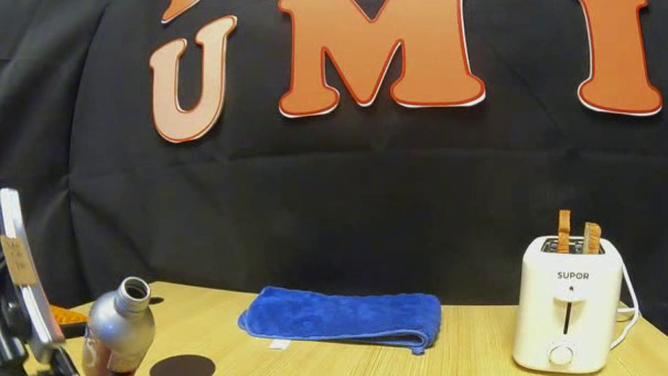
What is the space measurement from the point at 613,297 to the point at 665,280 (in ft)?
0.93

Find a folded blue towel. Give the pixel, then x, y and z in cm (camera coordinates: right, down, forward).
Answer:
(344,315), at (1.3, 23.0, 52.6)

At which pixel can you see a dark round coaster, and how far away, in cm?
[181, 371], 38.1 cm

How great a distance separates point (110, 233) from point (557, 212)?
109.7cm

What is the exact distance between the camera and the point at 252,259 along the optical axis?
0.69 metres

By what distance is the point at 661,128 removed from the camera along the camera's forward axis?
13.82 inches

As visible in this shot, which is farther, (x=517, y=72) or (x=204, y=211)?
(x=204, y=211)

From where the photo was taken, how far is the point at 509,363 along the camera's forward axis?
33.2 cm

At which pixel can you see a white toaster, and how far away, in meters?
[570,303], 0.273 meters

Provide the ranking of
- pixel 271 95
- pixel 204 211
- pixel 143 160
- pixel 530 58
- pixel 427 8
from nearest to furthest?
1. pixel 530 58
2. pixel 427 8
3. pixel 271 95
4. pixel 204 211
5. pixel 143 160

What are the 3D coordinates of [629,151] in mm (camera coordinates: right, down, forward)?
(432, -84, 385)

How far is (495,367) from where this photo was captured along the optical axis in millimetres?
330

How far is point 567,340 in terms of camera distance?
27.0cm

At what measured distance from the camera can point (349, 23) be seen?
55.1 cm

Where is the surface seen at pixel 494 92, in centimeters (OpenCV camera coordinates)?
(23.1, -17.1, 47.0)

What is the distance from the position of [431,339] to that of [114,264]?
87.8 centimetres

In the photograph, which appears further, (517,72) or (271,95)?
(271,95)

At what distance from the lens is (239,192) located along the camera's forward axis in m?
0.68

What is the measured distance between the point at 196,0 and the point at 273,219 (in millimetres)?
665

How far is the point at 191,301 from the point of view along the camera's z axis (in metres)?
0.69
